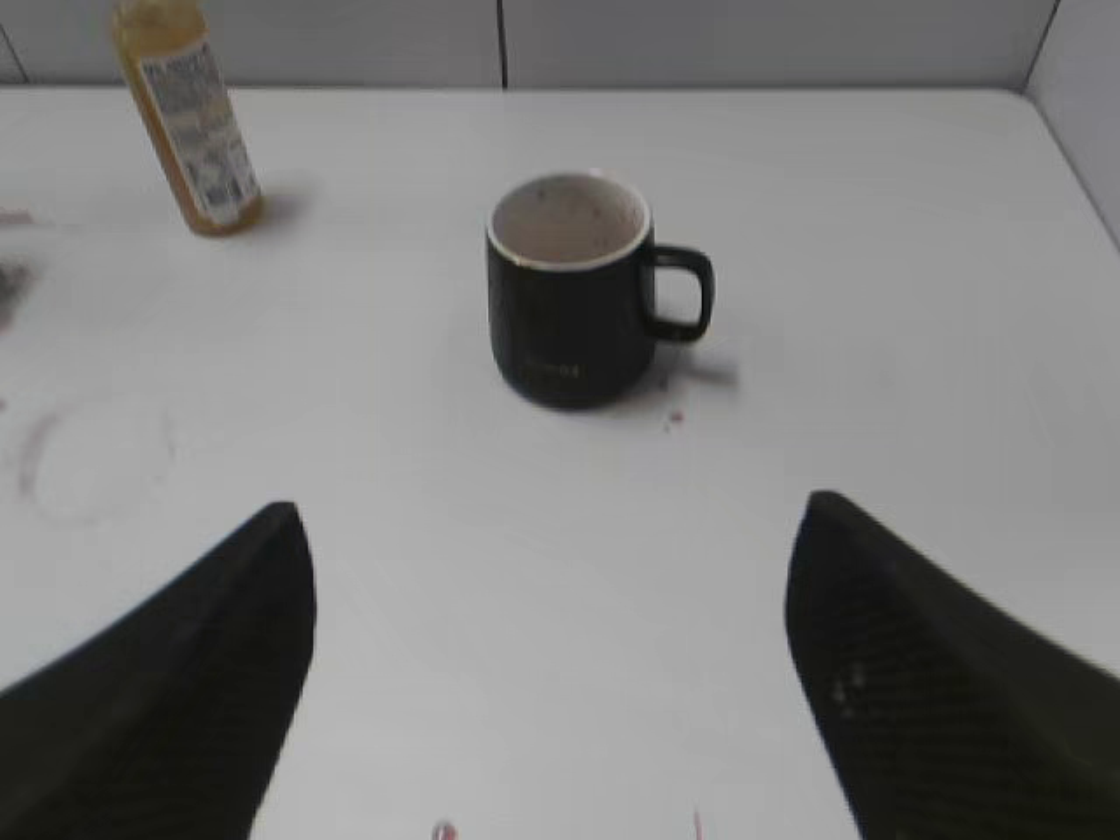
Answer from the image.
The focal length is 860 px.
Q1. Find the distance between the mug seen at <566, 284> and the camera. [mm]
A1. 389

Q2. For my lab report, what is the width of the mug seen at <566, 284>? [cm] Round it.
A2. 11

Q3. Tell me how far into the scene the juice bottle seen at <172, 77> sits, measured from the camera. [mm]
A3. 480

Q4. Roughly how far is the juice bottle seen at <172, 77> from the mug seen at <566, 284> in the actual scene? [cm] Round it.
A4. 27

